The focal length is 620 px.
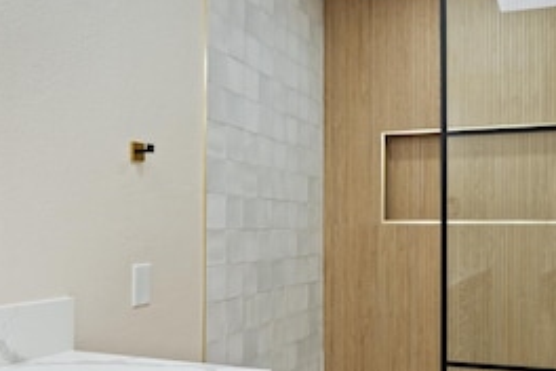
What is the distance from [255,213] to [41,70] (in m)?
1.18

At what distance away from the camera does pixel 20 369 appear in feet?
4.53

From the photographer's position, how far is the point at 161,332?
6.48 feet

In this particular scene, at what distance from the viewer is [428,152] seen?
306 cm

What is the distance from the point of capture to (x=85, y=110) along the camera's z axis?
5.63 feet

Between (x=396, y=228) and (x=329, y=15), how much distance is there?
45.5 inches

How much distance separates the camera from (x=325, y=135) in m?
3.25

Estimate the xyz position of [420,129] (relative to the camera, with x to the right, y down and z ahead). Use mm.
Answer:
(705, -268, 3038)

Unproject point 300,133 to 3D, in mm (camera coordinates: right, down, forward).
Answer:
(114, -239, 2997)

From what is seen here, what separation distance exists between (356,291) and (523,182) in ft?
4.41

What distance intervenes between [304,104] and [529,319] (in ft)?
5.00

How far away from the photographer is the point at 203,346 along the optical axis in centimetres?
219

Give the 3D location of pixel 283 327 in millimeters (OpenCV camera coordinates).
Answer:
(30, 651, 2797)

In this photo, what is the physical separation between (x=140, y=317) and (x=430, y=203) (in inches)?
64.7

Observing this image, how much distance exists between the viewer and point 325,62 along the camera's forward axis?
3278 mm

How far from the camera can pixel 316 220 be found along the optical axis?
3.17m

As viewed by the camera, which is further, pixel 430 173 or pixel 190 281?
pixel 430 173

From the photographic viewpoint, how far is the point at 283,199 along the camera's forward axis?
282 centimetres

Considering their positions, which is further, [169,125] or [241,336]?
[241,336]

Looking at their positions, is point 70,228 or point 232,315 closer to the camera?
point 70,228

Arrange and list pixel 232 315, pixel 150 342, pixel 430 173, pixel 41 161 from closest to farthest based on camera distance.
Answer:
pixel 41 161
pixel 150 342
pixel 232 315
pixel 430 173

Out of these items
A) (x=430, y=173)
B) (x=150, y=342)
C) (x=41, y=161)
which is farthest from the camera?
(x=430, y=173)

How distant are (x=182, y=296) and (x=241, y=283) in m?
0.41
